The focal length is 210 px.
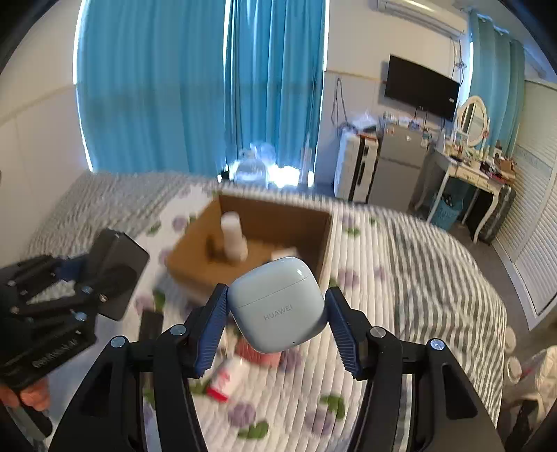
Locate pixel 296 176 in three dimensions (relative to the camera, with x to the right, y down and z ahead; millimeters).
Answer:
(194, -623, 2253)

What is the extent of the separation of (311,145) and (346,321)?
2.175m

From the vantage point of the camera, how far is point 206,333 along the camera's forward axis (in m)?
0.075

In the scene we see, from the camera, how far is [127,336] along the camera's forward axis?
0.279m

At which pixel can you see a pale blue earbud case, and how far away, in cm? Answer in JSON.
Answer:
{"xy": [279, 303], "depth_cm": 10.0}

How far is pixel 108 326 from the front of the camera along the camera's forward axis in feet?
0.886

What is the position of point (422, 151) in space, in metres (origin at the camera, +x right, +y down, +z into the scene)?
(1.159, -0.667, 1.347)

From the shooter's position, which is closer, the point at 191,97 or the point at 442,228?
the point at 191,97

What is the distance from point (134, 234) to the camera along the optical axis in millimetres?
414

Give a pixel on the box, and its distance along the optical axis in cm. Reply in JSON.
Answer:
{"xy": [310, 223], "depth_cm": 39.0}

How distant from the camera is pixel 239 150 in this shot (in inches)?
86.57

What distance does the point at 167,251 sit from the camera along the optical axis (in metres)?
0.416

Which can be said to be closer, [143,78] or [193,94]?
[143,78]

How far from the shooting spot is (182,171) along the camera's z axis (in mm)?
1475

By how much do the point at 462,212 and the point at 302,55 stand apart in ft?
7.542

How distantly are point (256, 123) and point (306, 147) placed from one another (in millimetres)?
574

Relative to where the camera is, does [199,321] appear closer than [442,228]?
Yes

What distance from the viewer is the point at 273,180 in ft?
7.189

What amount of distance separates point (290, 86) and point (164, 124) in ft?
4.035
